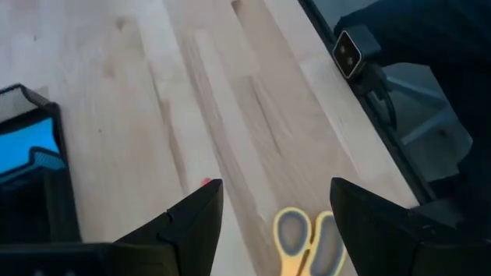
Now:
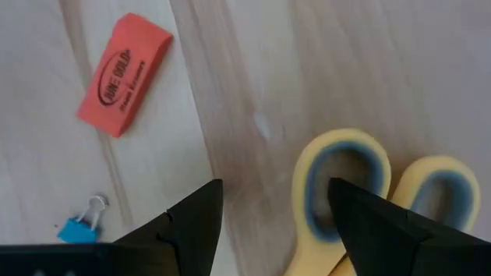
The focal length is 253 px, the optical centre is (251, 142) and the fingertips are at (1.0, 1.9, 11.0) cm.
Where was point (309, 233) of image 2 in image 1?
[284, 254]
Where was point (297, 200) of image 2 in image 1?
[276, 240]
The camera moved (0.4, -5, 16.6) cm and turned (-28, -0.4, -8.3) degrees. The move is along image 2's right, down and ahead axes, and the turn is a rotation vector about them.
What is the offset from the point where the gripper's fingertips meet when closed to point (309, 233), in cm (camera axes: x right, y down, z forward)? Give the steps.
Same point in image 1: (284, 254)
Lens distortion: small
With the camera's turn undone = (284, 254) rotated by (28, 0.4, 8.3) degrees = (276, 128)
Shift in y = 128 - 233 = -105 px
Pixels from centre = 128 - 142 = -14 px
Depth = (focal length * move down - pixels from centre * move ahead) / shift = (253 * (-5) - (-14) * 16.6) / (-105) = (-1265 - (-232.4)) / (-105) = -1032.6 / (-105) = 9.8 cm
Right of the camera = (x - centre x) * depth / focal length = (309 - 251) * 9.8 / 253 = 2.2 cm
Down from the camera = (y - centre y) * depth / focal length = (233 - 142) * 9.8 / 253 = 3.5 cm
From the fingertips = (right, down, depth) - fingertips = (2.2, 3.5, 9.8) - (1.0, 1.9, 11.0) = (1.2, 1.6, -1.2) cm
Is that point where the fingertips would close? maybe
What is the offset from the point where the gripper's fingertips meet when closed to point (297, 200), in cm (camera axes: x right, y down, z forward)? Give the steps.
Same point in image 1: (276, 240)
Lens distortion: small
With the camera's turn undone = (276, 240) rotated by (28, 0.4, 8.3) degrees = (271, 115)
Shift in y = 115 - 200 = -85 px
Pixels from centre = 115 - 142 = -27 px
Depth = (focal length * move down - pixels from centre * move ahead) / shift = (253 * (-5) - (-27) * 16.6) / (-85) = (-1265 - (-448.2)) / (-85) = -816.8 / (-85) = 9.6 cm
Right of the camera = (x - centre x) * depth / focal length = (297 - 251) * 9.6 / 253 = 1.7 cm
Down from the camera = (y - centre y) * depth / focal length = (200 - 142) * 9.6 / 253 = 2.2 cm
From the fingertips = (right, down, depth) - fingertips = (1.7, 2.2, 9.6) - (1.0, 1.9, 11.0) = (0.7, 0.3, -1.4) cm
Is that point where the fingertips would close? yes
